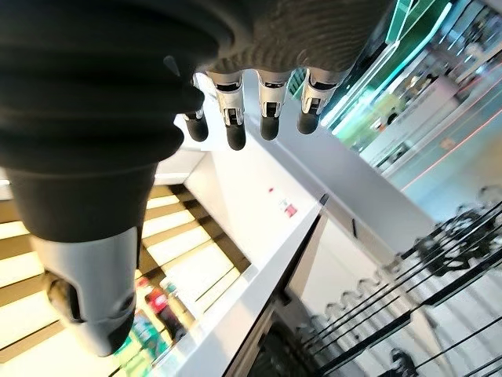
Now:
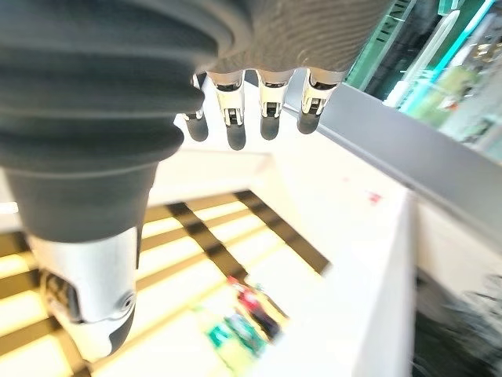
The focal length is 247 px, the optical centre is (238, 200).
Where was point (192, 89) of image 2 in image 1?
on the gripper
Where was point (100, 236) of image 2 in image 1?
on the gripper
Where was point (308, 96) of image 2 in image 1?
on the gripper
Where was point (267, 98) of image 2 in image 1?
on the gripper
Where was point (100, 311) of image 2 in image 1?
on the gripper
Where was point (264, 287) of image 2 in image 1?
[181, 285]
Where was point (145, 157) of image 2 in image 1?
on the gripper
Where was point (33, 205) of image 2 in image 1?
on the gripper
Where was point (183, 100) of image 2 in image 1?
on the gripper
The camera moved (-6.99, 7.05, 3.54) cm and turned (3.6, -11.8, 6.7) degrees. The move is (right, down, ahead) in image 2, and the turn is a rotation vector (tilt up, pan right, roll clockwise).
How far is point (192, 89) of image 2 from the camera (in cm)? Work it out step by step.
In image 1: it moves with the camera, so can't triangulate
Depth by eye ≈ 6.5 cm
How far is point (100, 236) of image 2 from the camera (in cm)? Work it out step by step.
In image 1: it moves with the camera, so can't triangulate
Depth by eye ≈ 6.4 cm
